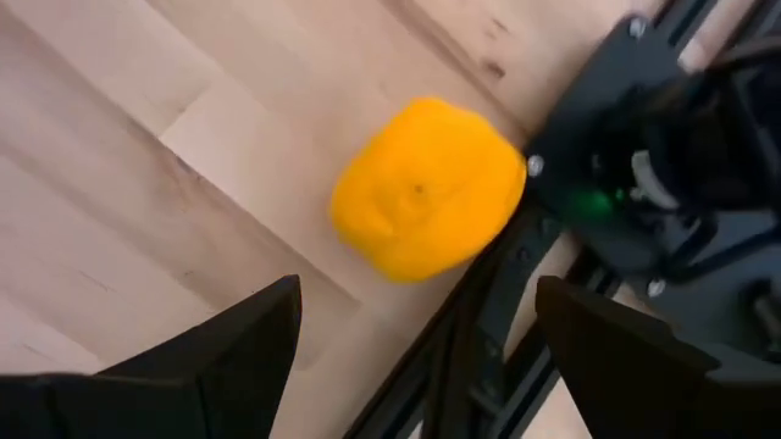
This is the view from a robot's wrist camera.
Q1. Does the orange at x=430, y=188 stretch wider than 0.031 metres?
(A) No
(B) Yes
A1. (B) Yes

Q2. the depth at the orange at x=430, y=188?
(A) 0.15 metres
(B) 0.57 metres
(C) 0.29 metres
A2. (A) 0.15 metres

